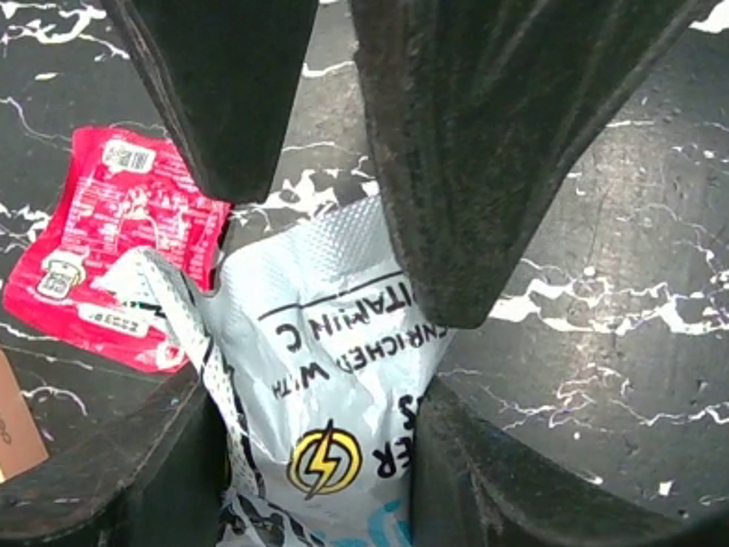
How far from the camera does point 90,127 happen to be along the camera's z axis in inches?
13.32

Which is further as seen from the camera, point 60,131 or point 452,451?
point 60,131

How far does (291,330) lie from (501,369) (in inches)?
8.74

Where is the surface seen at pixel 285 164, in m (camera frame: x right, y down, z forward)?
(-0.036, -0.050, 0.334)

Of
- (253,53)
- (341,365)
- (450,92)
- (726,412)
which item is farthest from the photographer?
(726,412)

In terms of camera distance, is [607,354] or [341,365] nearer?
[341,365]

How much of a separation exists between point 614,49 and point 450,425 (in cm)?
5.4

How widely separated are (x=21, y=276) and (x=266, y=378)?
0.820 ft

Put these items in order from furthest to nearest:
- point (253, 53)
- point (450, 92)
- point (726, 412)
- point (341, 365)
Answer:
point (726, 412) → point (253, 53) → point (341, 365) → point (450, 92)

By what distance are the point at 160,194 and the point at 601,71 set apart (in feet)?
0.888

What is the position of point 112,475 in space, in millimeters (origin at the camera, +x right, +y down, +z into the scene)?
(-29, 23, 82)

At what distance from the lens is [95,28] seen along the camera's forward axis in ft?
1.125

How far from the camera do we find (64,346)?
33.3 cm

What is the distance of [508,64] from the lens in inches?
3.12

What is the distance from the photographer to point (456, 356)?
325mm

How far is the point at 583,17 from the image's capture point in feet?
0.251

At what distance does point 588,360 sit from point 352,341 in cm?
23.0

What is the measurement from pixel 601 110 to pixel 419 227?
0.026 m

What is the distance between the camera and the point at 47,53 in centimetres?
34.3

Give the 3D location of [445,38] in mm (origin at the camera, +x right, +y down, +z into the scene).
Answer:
(8, -24, 74)

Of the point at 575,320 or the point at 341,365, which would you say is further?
the point at 575,320

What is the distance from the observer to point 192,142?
0.447 feet

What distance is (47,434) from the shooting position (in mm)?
330
